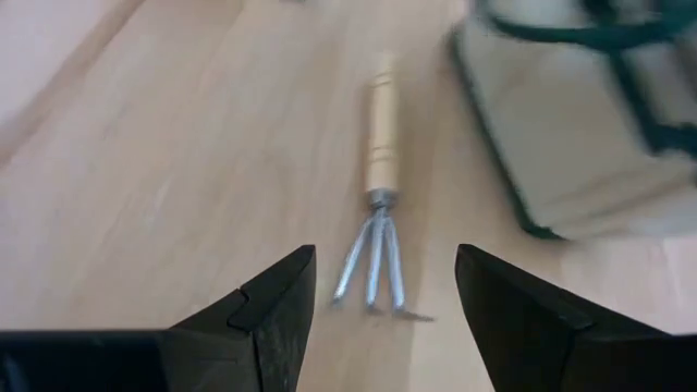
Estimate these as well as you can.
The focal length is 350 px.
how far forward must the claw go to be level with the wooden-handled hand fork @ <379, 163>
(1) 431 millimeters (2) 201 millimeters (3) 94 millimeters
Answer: 3
